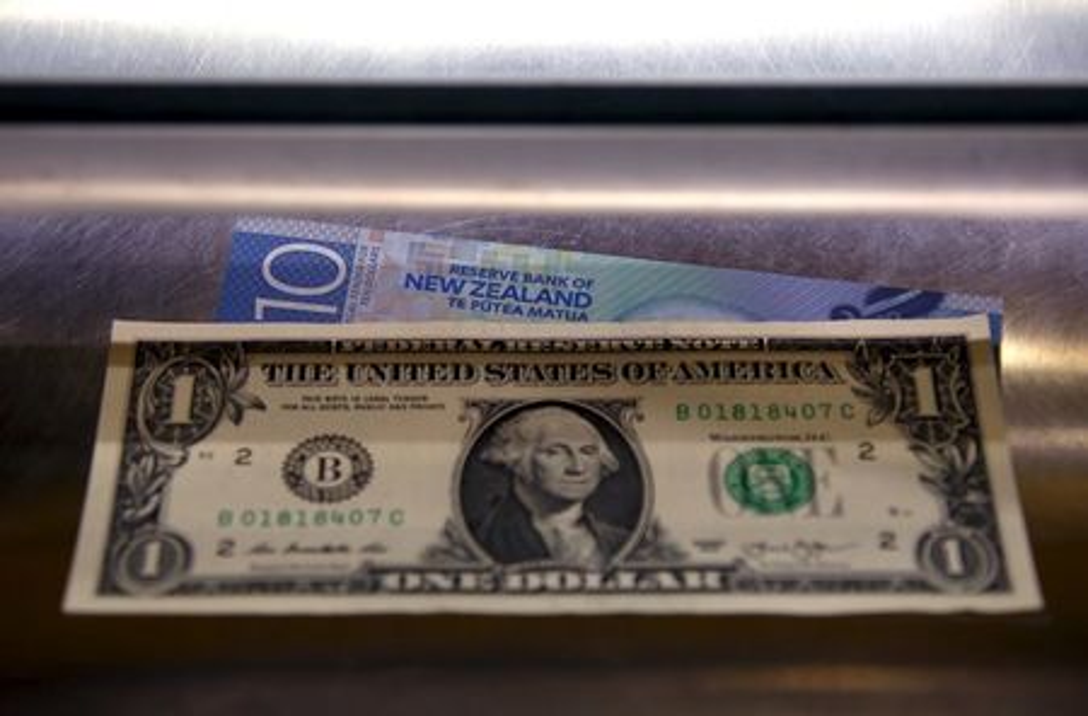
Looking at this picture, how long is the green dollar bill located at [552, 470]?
15.7 centimetres
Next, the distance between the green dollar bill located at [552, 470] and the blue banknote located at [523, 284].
3.8 centimetres
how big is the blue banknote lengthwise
13.8 centimetres
